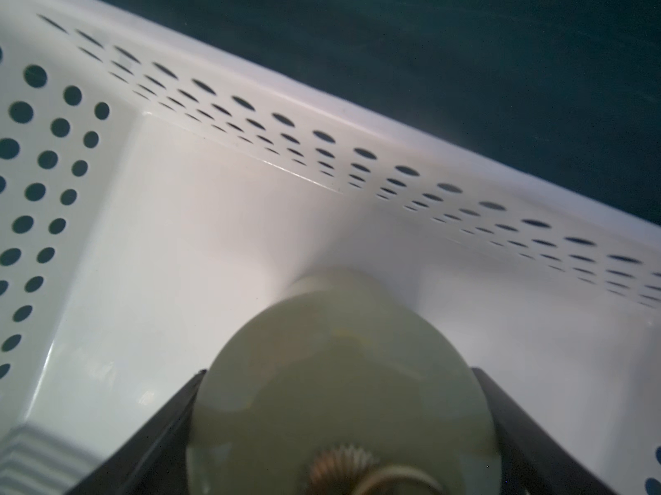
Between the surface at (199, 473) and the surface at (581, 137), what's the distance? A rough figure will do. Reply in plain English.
The distance of the surface at (199, 473) from the surface at (581, 137) is about 216 millimeters.
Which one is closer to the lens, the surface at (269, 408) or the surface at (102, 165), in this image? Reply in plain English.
Of the surface at (269, 408) and the surface at (102, 165), the camera is closer to the surface at (269, 408).
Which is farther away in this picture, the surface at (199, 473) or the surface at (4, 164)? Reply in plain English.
Measured from the camera, the farther of the surface at (199, 473) and the surface at (4, 164) is the surface at (4, 164).
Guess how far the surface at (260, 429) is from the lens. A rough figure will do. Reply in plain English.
The surface at (260, 429) sits 65 millimeters from the camera.
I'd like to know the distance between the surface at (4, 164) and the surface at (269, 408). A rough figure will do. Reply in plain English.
The vector from the surface at (4, 164) to the surface at (269, 408) has a length of 133 millimeters.
